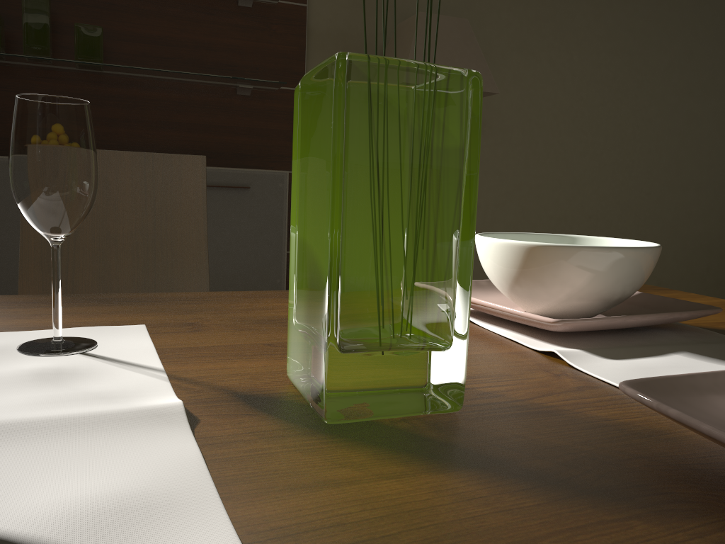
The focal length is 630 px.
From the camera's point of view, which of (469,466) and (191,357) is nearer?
(469,466)

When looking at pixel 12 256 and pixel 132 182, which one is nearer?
pixel 132 182

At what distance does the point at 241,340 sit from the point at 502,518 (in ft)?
1.34

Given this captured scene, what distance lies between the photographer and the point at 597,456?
0.40 meters

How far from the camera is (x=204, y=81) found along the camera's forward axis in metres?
2.87

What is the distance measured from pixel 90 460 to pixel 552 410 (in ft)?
1.08

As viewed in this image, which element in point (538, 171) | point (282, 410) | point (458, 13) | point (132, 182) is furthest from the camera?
point (538, 171)

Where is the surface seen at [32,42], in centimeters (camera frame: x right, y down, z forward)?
(-132, -91, 251)

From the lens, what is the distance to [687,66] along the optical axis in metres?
4.01

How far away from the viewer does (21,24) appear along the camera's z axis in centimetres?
267

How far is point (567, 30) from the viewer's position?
3.66 m

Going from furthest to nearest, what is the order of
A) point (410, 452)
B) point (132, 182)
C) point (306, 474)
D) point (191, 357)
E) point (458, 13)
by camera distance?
point (458, 13) → point (132, 182) → point (191, 357) → point (410, 452) → point (306, 474)

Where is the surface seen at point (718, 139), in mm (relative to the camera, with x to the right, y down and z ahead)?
(2379, -881, 4190)

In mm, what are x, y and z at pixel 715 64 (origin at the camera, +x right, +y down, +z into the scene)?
(2301, -1350, 4094)

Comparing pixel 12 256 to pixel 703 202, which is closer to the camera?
pixel 12 256

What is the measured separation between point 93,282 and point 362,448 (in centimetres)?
99

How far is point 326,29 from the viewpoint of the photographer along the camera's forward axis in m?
3.17

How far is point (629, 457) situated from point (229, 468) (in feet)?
0.83

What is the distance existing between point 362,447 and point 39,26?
2.70 meters

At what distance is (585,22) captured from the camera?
3.70 m

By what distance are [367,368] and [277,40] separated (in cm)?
290

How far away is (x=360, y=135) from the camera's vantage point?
413 mm

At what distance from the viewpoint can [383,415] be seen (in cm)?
45
